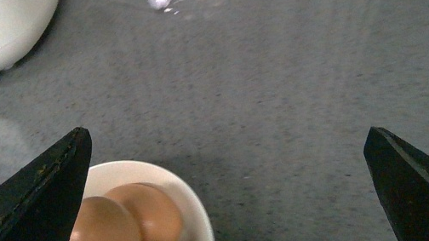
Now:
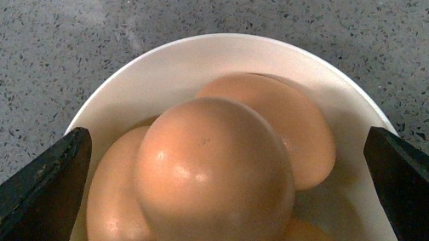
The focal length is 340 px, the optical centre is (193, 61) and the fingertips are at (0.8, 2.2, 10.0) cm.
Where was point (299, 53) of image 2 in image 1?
[157, 169]
